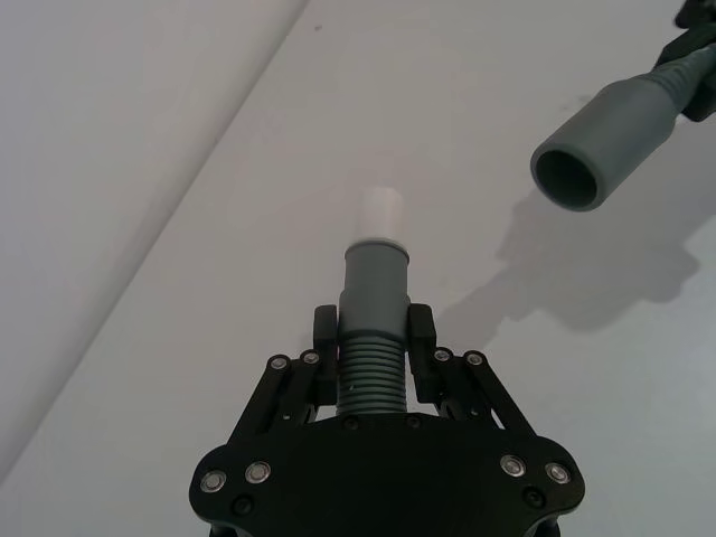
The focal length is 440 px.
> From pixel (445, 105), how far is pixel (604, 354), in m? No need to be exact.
about 0.23 metres
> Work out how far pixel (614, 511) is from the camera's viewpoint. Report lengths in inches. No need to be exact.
about 7 inches
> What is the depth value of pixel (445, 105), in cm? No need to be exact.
about 36 centimetres
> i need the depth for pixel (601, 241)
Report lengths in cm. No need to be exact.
about 25 centimetres
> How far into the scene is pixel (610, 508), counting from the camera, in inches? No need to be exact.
about 7 inches
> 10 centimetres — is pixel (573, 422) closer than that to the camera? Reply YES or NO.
NO
